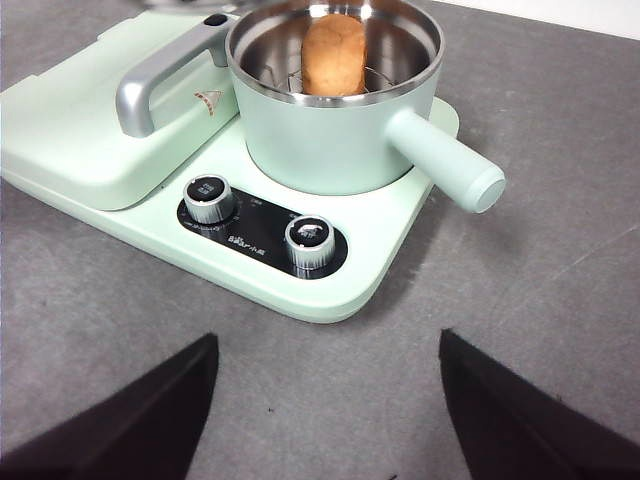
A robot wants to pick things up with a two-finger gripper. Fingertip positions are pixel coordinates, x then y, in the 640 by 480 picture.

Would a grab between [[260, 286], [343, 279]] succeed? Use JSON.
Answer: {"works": false, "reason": "misses"}

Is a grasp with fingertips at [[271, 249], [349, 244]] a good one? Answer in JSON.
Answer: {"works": true}

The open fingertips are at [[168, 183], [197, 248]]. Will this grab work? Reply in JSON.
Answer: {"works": false, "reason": "slips"}

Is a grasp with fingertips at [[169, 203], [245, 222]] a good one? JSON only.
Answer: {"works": true}

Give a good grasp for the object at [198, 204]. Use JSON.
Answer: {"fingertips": [[177, 197], [242, 218]]}

